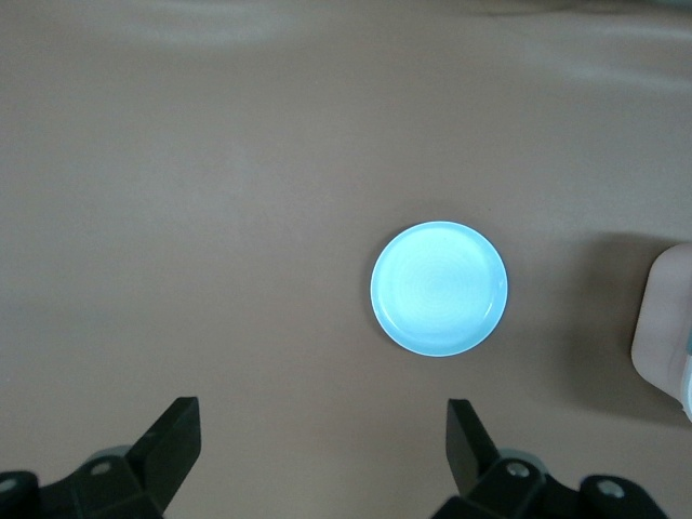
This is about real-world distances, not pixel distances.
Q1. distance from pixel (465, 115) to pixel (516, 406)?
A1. 16.4 inches.

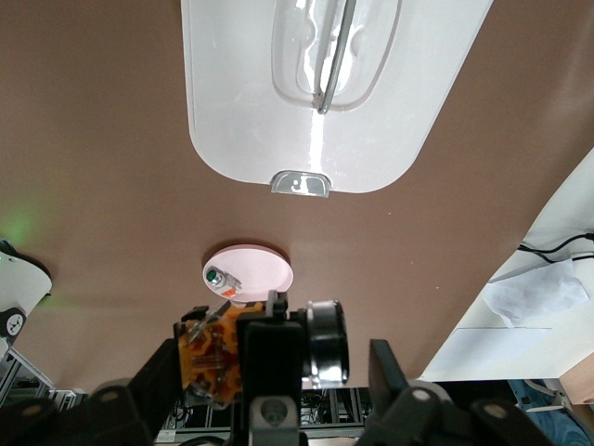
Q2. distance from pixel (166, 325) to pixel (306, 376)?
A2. 33.8 inches.

